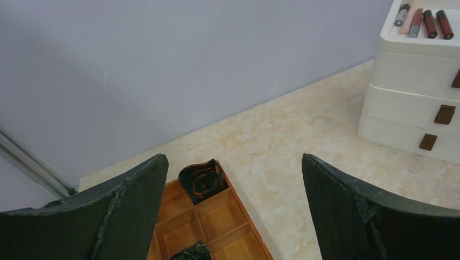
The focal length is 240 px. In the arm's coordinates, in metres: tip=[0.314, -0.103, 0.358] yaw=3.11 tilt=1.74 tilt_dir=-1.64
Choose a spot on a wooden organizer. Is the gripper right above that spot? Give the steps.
Wooden organizer: pixel (215, 221)
Spot straight below the gripper: below the picture
Gap right in the picture ≈ -0.104 m
Gap up in the picture ≈ 0.144 m
Picture right, in the arm's axes = (cos(yaw), sin(yaw)) = (cos(3.11), sin(3.11)) = (-1.000, 0.032)
Picture up, in the arm's axes = (-sin(yaw), cos(yaw)) = (-0.032, -1.000)
Move = gap right * picture right + gap up * picture up = -0.104 * (-1.000, 0.032) + 0.144 * (-0.032, -1.000) = (0.099, -0.147) m
Goal = tip + move = (0.314, -0.103) + (0.099, -0.147) = (0.413, -0.250) m
Distance to move = sqrt(0.099^2 + (-0.147)^2) = 0.177 m
Lined up (within 0.02 m)? 0.177 >= 0.02, so no
